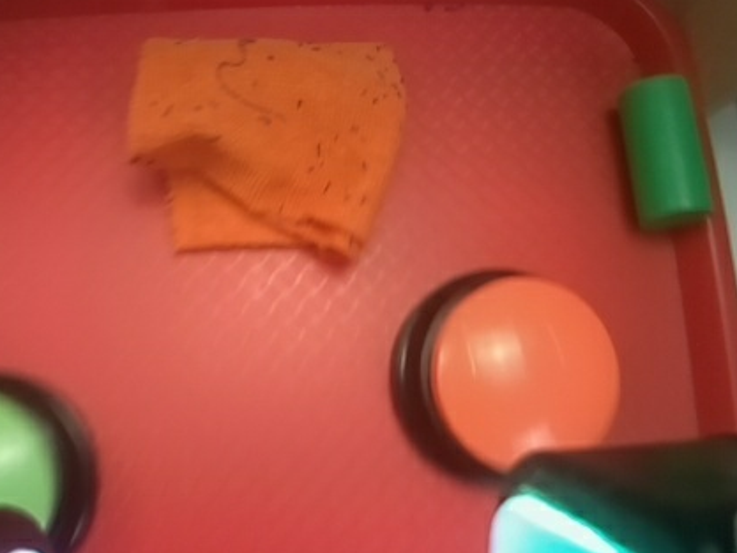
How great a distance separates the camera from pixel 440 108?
0.895ft

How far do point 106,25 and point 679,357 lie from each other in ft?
0.960

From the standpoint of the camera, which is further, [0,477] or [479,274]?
[479,274]

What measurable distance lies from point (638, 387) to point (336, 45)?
196 mm

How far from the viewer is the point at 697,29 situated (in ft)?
0.931

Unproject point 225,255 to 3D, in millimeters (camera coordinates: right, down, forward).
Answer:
(-59, -9, 238)

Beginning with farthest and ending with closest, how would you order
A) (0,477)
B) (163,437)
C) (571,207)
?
(571,207), (163,437), (0,477)

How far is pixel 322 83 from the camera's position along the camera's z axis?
0.235m

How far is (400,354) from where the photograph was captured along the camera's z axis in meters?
0.236

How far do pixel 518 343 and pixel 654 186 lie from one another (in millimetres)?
98

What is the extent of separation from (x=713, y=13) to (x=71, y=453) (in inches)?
12.88

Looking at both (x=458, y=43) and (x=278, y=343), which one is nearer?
(x=278, y=343)

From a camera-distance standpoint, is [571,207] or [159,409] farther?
[571,207]

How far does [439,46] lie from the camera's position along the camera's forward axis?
280 millimetres

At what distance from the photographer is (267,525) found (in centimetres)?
21.6

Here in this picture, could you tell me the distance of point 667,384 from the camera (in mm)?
262

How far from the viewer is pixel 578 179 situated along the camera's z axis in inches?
10.91

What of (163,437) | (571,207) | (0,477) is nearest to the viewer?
(0,477)

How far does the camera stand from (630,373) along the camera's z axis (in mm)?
260

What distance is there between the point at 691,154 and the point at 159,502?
258 mm

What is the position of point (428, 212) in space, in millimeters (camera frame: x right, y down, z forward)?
(26, -27, 260)

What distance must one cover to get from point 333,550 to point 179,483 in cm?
6.6

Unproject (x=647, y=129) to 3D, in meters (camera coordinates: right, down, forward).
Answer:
(0.118, -0.062, 0.263)
